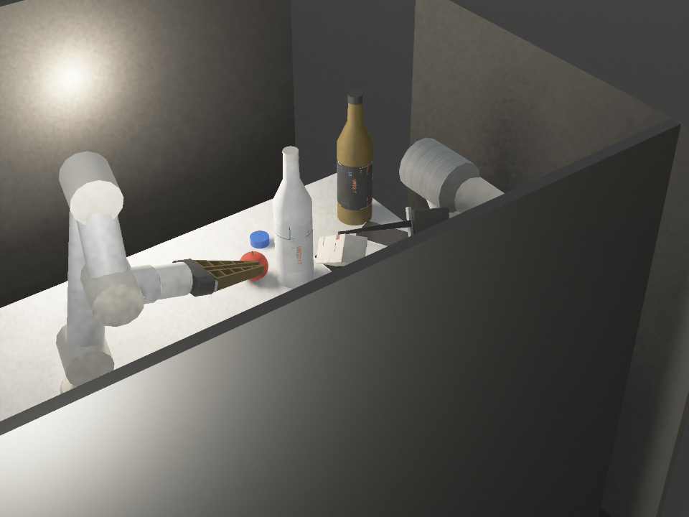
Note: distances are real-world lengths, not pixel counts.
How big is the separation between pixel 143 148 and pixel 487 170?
0.763 m

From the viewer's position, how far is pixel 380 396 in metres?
1.570

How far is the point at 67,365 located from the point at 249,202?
36.92 inches

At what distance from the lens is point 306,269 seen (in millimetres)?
2217

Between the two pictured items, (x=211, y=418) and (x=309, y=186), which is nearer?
(x=211, y=418)

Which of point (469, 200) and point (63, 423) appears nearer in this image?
point (63, 423)

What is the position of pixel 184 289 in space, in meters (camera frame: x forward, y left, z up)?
(1.836, 0.263, -0.051)

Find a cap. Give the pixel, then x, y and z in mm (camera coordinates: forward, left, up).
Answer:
(259,239), at (2336, 178, 40)

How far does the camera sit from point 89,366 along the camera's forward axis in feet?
6.196

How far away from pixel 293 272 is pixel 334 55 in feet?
7.655

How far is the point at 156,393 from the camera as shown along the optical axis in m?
1.292

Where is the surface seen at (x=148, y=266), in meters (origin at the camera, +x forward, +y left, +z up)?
(1.802, 0.318, -0.013)

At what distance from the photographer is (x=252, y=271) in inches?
76.19

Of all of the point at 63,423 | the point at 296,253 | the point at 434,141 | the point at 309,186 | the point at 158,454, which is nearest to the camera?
the point at 63,423

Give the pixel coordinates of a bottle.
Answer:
(293, 225)

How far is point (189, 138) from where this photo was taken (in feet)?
8.247

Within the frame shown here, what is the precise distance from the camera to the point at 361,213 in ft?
7.840

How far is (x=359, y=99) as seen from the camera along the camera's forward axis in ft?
7.368

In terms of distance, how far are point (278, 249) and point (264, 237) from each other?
0.157m
